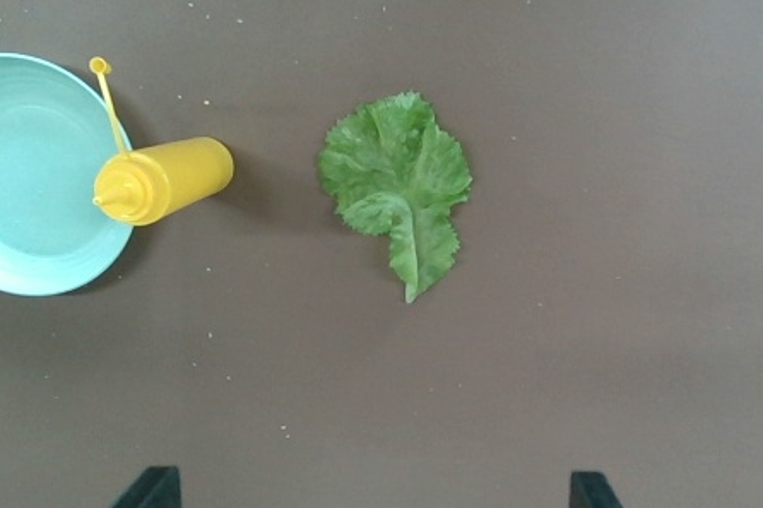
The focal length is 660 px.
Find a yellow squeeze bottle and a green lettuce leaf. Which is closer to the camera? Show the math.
Yellow squeeze bottle: pixel (165, 180), depth ≈ 41.9 cm
Green lettuce leaf: pixel (401, 182), depth ≈ 54.2 cm
Depths: 41.9 < 54.2
Closer: yellow squeeze bottle
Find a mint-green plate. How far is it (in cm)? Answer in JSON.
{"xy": [0, 175], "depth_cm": 55.5}
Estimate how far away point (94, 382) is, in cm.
60.0
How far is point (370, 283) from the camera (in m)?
0.573
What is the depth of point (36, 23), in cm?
53.2
